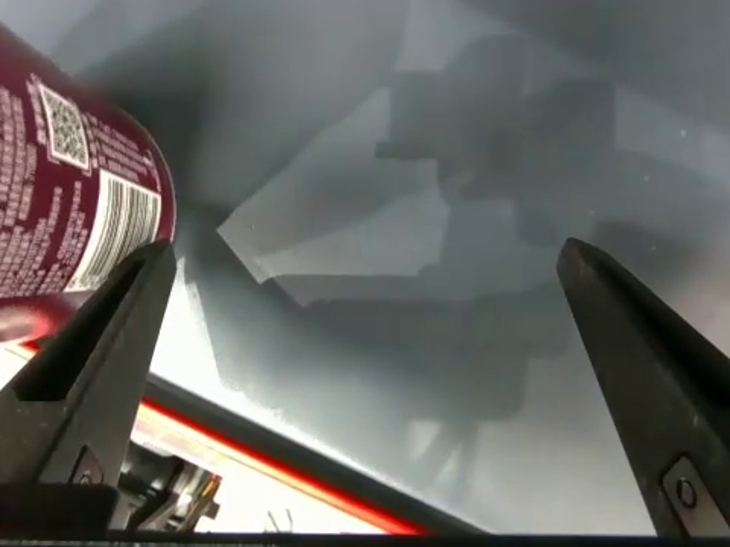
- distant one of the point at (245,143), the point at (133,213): point at (245,143)
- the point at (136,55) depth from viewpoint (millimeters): 141
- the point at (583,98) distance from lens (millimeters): 150
